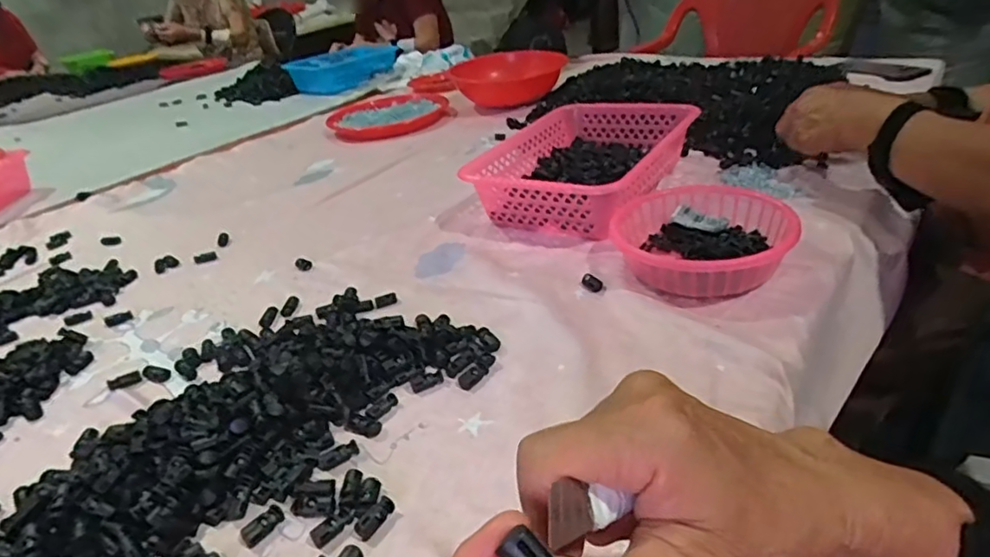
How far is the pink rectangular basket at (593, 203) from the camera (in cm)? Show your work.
Opposite edges: (459, 170), (673, 170)
Real size ≈ 28.2 cm
Apparent size = 673 − 459 = 214 px
Focal length ≈ 590 px
Distance from the camera = focal length × real size / apparent size = 590 × 28.2 / 214 = 77.7 cm
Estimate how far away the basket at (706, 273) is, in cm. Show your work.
Opposite edges: (609, 234), (802, 234)
Real size ≈ 19.3 cm
Apparent size = 802 − 609 = 193 px
Distance from the camera = focal length × real size / apparent size = 590 × 19.3 / 193 = 59.0 cm
